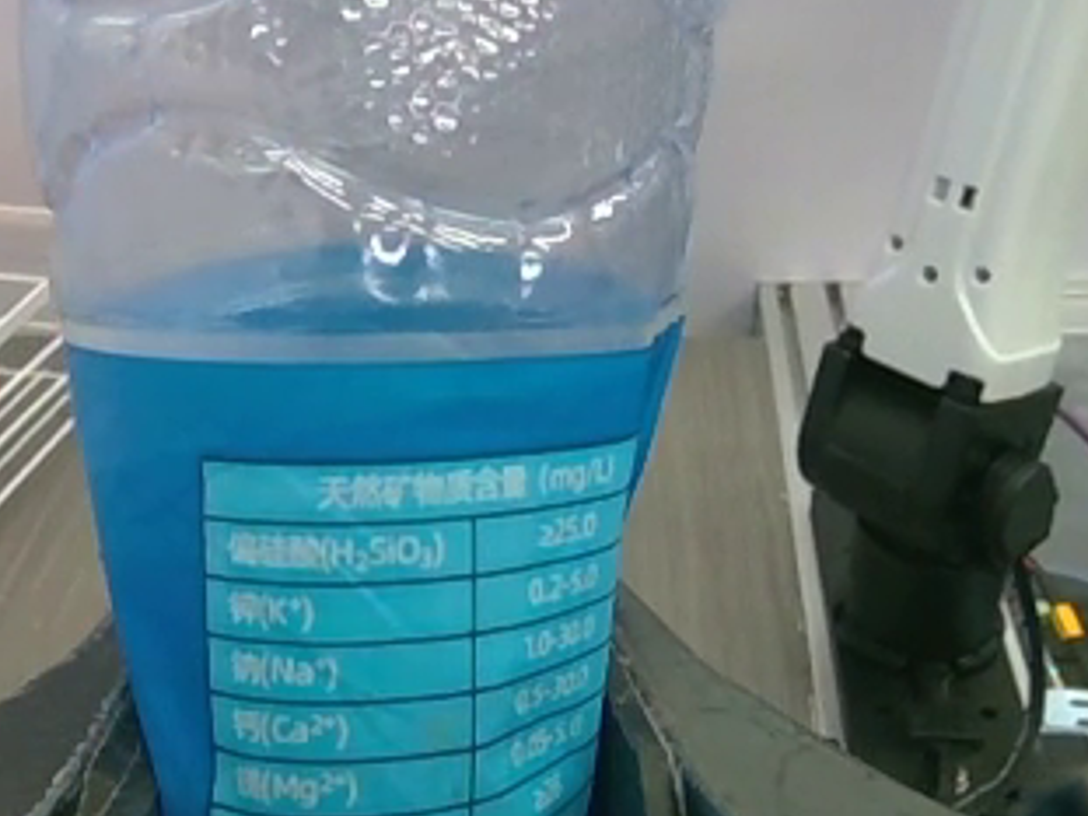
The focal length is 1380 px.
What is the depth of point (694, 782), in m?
0.08
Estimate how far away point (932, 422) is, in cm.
48.0
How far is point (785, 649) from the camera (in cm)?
59.6
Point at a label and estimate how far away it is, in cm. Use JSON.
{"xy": [407, 618], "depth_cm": 8.3}
